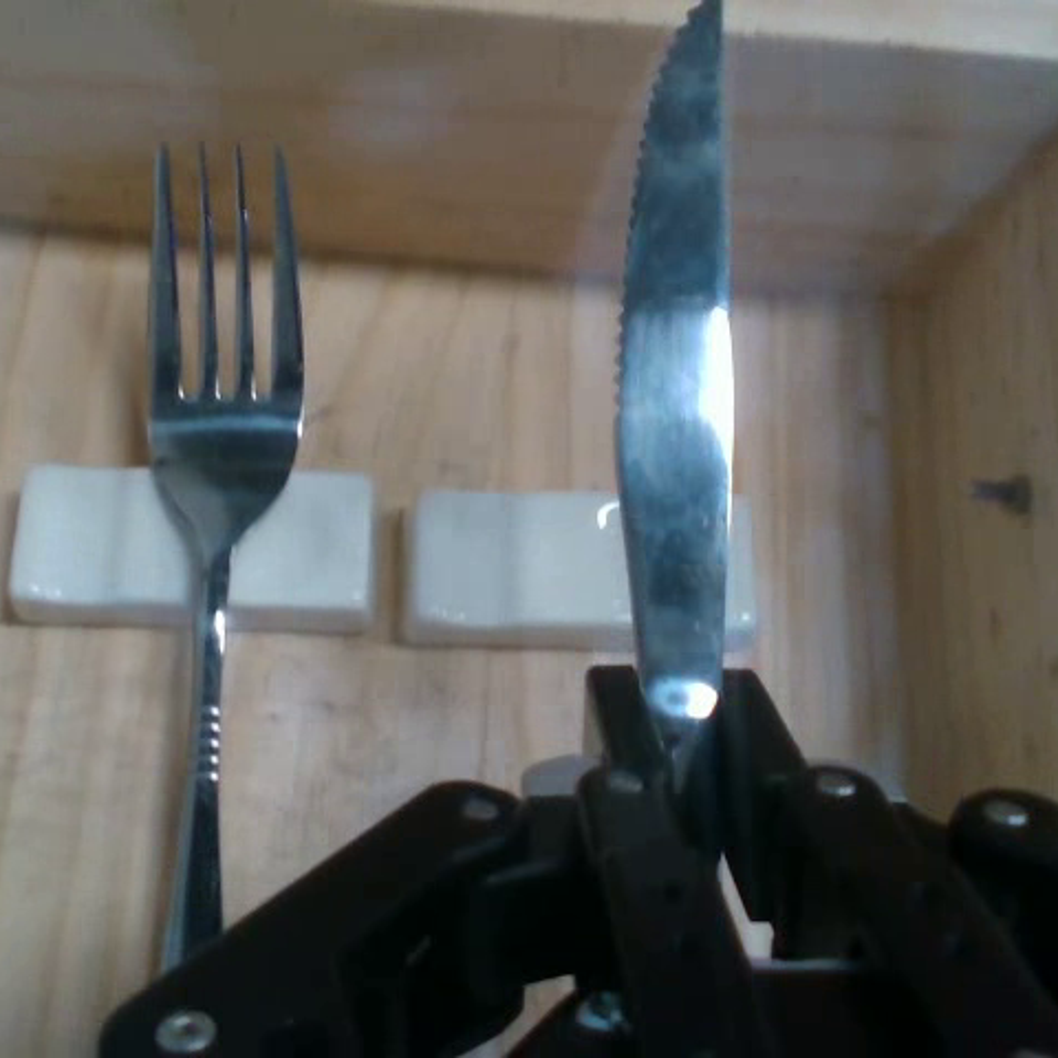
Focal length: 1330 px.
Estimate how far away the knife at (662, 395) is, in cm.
16.6
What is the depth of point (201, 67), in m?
0.27
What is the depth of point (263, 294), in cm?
29.7
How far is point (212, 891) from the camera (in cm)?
25.8
